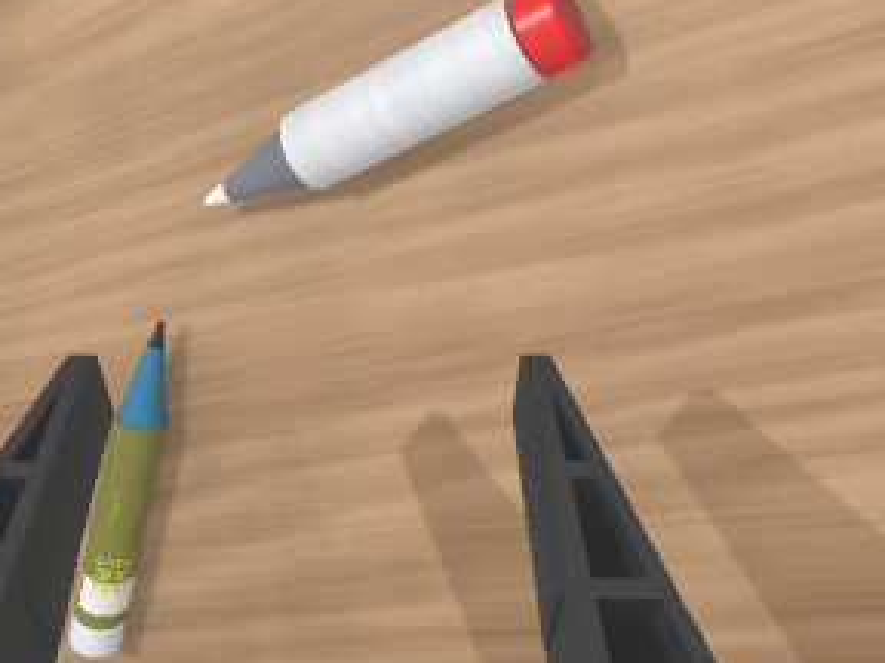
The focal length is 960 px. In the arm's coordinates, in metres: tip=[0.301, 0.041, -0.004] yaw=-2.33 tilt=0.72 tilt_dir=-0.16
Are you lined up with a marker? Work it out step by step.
Marker: pixel (419, 93)
Spot straight below the gripper: (443, 310)
Error right in the picture ≈ 0.001 m
Error up in the picture ≈ 0.044 m
Picture right, in the arm's axes = (cos(yaw), sin(yaw)) = (cos(-2.33), sin(-2.33)) = (-0.688, -0.725)
Picture up, in the arm's axes = (-sin(yaw), cos(yaw)) = (0.725, -0.688)
Move = error right · picture right + error up · picture up = 0.001 · (-0.688, -0.725) + 0.044 · (0.725, -0.688) = (0.031, -0.031) m
Target = tip + move = (0.301, 0.041) + (0.031, -0.031) = (0.332, 0.010) m
Distance to move = √(0.031² + (-0.031)²) = 0.044 m
Lined up (within 0.02 m)? 0.044 ≥ 0.02, so no
